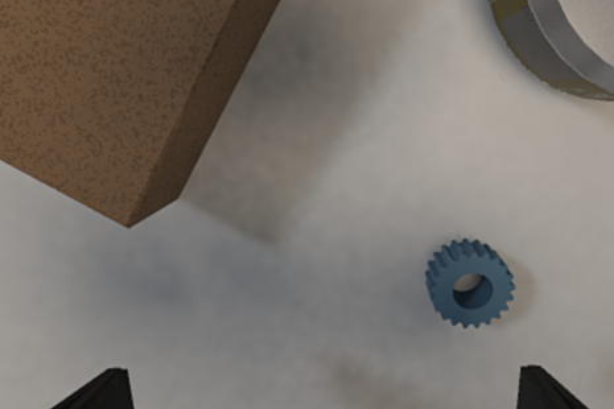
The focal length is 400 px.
Prompt: Depth to the surface at (243,264), please. Give it in cm.
Response: Around 14.8 cm.

Prompt: What is the projected distance from the fingertips to the gear along the approach direction (cm)?
Response: That'd be 4.1 cm.

Prompt: Is the gear on the gripper's line, within 2.9 cm?
Response: no

Prompt: What planar nudge makes the fingers point straight at the surface at (243,264) (cm)?
Response: 3.3 cm left and 1.6 cm up.

Prompt: What is the Euclidean distance from the gripper fingertips to the surface at (326,392) (cm)?
Response: 6.4 cm away.

